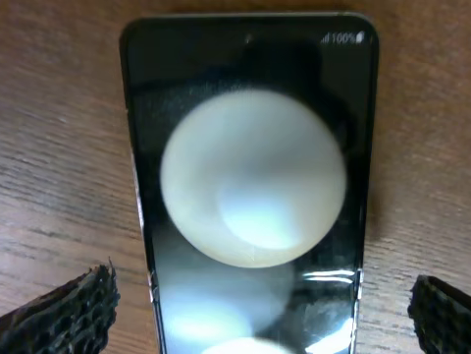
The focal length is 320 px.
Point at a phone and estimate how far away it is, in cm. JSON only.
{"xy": [251, 84], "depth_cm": 9.3}
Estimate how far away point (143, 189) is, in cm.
10.2
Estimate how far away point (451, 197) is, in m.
0.111
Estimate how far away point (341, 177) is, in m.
0.101
